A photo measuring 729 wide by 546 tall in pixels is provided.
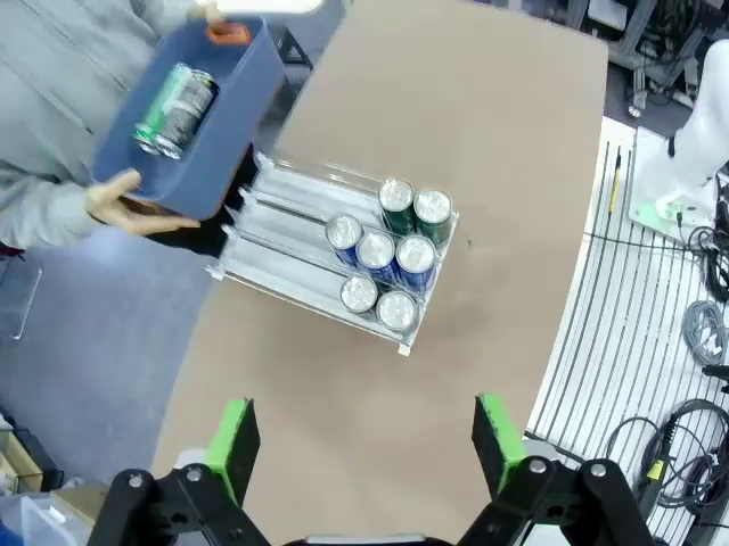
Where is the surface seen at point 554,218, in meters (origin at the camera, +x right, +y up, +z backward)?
(0.323, 0.098, -0.654)

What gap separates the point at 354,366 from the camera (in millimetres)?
654

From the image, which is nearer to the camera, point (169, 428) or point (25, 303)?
point (169, 428)

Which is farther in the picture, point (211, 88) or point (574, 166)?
point (574, 166)

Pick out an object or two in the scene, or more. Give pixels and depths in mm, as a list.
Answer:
- rack [285,222]: 720 mm

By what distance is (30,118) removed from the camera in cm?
39.3

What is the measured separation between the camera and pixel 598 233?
76.8cm

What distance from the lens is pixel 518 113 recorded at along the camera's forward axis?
70.4cm

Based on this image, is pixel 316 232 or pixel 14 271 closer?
pixel 316 232

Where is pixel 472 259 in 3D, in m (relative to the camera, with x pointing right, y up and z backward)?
(0.174, 0.026, -0.662)

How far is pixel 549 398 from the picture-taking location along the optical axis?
2.327 feet

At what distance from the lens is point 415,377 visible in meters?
0.637

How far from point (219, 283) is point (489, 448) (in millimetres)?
683

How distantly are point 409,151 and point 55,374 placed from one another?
220.2cm

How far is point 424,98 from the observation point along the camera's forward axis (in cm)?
73.8

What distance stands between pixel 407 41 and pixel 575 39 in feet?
1.260

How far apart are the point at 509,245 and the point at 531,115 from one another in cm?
26.9

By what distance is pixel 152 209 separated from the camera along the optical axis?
1.531 ft
